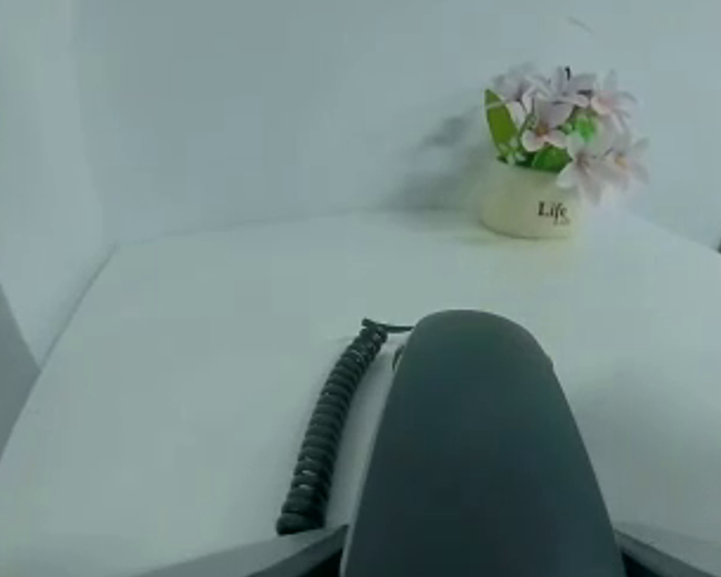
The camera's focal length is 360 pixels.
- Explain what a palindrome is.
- A palindrome is a word or phrase that reads the same forwards and backwards.
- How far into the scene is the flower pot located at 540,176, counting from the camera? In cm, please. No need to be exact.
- About 34 centimetres
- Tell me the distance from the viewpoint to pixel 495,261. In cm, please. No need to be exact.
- About 32 centimetres
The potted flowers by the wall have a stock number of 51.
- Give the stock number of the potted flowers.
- 51
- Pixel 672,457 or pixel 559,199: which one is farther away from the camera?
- Pixel 559,199
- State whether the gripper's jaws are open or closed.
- The jaws are open, spread apart on either side of the view's bottom edge.
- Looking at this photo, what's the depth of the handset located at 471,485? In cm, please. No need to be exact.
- About 7 centimetres
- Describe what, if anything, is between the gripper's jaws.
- A large, smooth, dark grey object with a rounded end is between the jaws.
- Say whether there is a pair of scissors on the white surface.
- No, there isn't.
